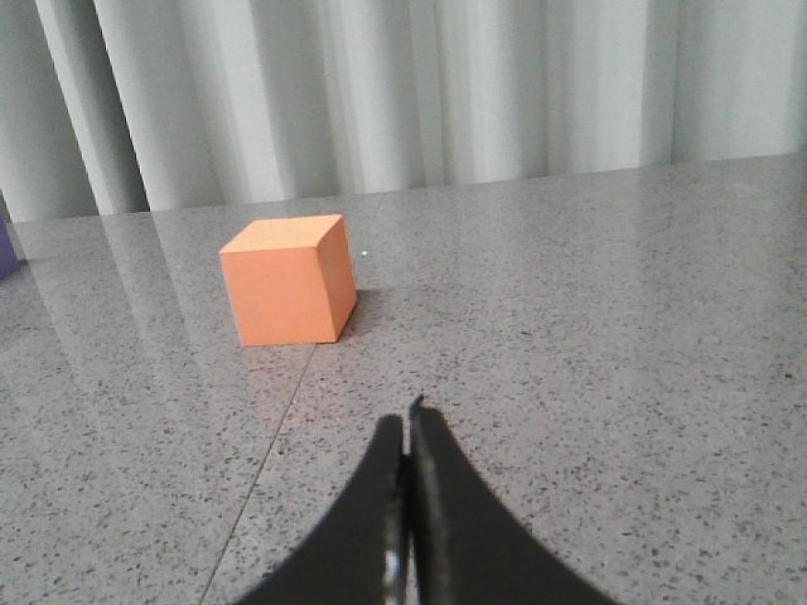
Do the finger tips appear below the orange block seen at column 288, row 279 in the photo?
yes
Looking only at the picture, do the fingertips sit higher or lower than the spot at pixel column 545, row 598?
higher
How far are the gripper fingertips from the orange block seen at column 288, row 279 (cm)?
25.5
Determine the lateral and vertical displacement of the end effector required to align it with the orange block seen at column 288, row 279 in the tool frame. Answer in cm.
left 6.9, down 5.1
